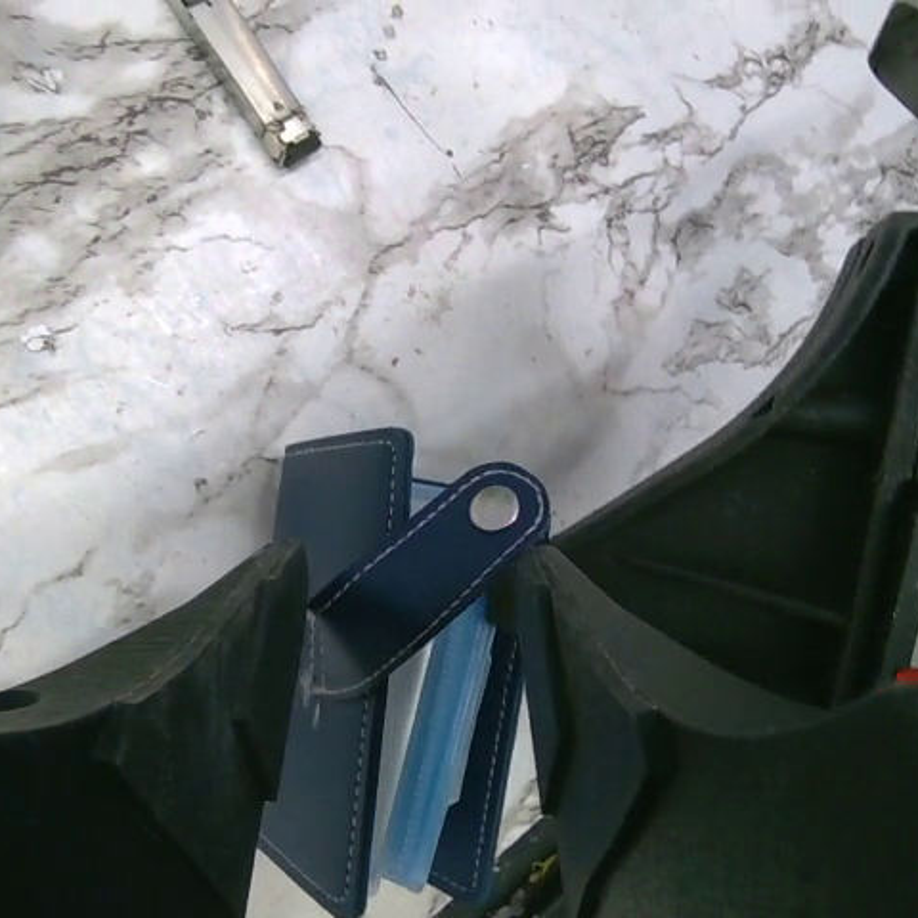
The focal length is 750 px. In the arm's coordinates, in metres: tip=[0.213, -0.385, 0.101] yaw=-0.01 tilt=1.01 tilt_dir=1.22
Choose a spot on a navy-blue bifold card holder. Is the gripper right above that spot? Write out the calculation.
Navy-blue bifold card holder: at (343, 804)
Going straight down, the gripper lands at: (410, 563)
Offset right in the image ≈ -0.008 m
Offset up in the image ≈ -0.050 m
Image right, in the arm's axes = (cos(yaw), sin(yaw)) = (cos(-0.01), sin(-0.01)) = (1.000, -0.010)
Image up, in the arm's axes = (-sin(yaw), cos(yaw)) = (0.010, 1.000)
Move = offset right × image right + offset up × image up = -0.008 × (1.000, -0.010) + (-0.050) × (0.010, 1.000) = (-0.009, -0.050) m
New position = tip + move = (0.213, -0.385) + (-0.009, -0.050) = (0.204, -0.435) m
Length of the move = √((-0.009)² + (-0.050)²) = 0.051 m
Lined up (within 0.02 m)? 0.051 ≥ 0.02, so no
